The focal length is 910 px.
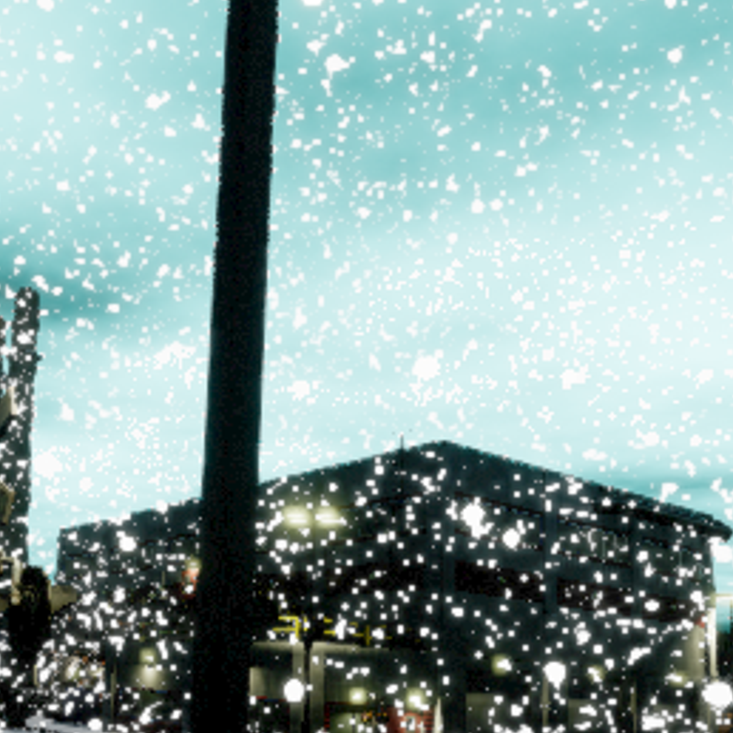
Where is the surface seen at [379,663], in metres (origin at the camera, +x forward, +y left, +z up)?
(38.91, -0.54, -13.06)

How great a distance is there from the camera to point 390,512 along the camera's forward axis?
150 ft

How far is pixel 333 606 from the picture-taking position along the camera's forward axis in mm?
47233

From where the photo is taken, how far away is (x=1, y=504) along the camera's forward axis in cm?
618

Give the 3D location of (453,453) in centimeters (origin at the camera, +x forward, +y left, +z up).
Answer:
(4521, -386, -449)

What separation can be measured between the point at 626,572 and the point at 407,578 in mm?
15724

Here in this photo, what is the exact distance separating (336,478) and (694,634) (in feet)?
81.2

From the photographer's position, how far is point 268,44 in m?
4.55

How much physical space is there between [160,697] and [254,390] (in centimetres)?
4355

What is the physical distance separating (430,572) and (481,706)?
7107mm

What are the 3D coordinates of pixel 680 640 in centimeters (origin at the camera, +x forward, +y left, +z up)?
(5636, -1812, -1667)

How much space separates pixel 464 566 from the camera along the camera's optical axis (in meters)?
44.3

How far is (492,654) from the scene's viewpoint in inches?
1745

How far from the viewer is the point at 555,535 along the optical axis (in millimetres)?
49548

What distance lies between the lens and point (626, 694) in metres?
51.4

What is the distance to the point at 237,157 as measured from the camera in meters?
4.28
